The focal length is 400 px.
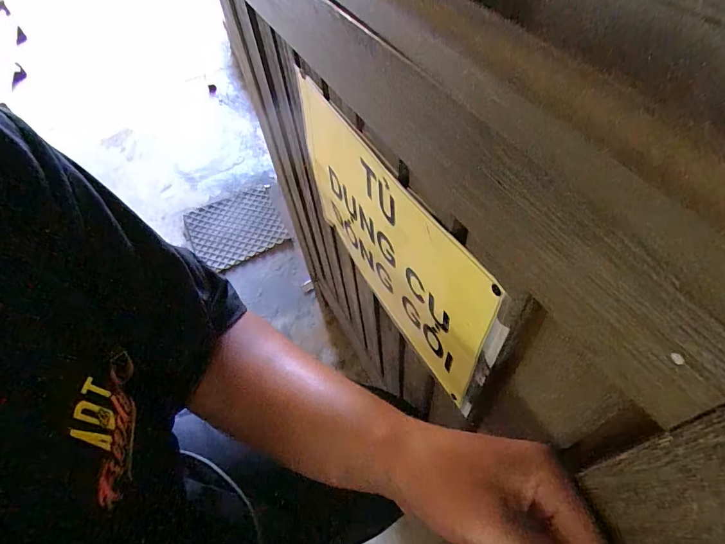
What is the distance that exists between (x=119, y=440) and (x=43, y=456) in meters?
0.143

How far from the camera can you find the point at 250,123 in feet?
5.939

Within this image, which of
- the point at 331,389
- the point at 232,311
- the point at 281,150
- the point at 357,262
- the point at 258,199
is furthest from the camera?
the point at 258,199

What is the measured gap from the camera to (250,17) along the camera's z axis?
46.0cm

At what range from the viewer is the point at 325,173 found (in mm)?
507

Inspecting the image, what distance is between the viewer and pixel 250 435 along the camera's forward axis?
0.331 m

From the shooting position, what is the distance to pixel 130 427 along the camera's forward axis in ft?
0.839

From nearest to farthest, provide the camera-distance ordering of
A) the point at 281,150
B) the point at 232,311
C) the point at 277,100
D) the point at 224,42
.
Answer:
the point at 232,311 → the point at 277,100 → the point at 281,150 → the point at 224,42

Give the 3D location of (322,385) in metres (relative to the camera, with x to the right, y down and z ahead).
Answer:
(-0.031, 0.088, 0.308)

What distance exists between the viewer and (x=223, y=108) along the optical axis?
6.413ft

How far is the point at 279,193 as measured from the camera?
1.386 m

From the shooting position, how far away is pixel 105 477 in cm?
23.4

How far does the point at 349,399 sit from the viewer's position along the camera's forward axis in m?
0.292

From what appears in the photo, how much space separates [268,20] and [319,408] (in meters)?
0.372

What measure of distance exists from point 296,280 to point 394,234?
2.826 feet

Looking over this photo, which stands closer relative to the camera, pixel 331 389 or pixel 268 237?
pixel 331 389

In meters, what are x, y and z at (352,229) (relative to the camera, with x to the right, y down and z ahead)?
(-0.011, -0.046, 0.427)

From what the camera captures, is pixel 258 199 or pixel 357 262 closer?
pixel 357 262

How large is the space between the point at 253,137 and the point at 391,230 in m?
1.625

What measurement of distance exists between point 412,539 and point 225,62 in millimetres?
2510

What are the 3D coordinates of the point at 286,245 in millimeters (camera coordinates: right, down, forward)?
(-234, -81, 1235)

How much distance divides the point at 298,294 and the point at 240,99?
127.8cm

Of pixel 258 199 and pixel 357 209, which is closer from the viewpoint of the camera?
pixel 357 209
